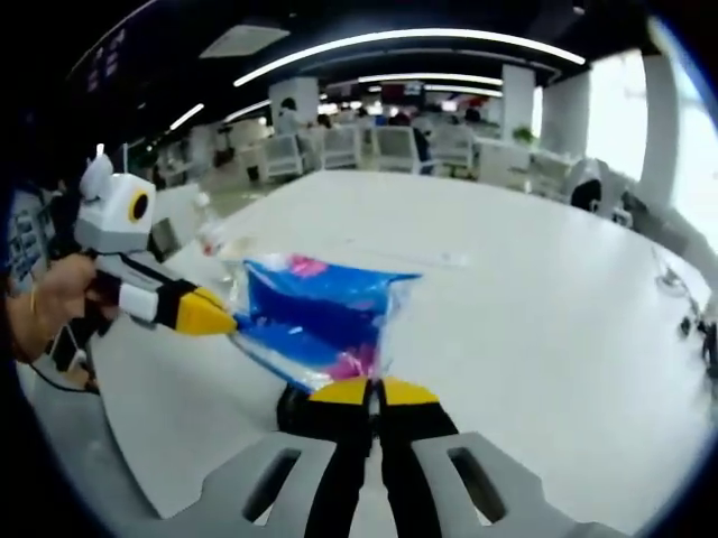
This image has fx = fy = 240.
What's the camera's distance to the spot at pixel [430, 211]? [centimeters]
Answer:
about 60.2 cm
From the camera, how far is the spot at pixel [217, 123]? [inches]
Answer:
about 148.6 in
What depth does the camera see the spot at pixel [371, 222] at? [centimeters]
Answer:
about 56.4 cm
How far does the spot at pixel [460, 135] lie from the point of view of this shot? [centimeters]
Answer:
about 244.7 cm
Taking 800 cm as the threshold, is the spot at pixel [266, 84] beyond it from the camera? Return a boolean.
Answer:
false
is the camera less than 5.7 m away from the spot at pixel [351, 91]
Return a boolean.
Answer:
true
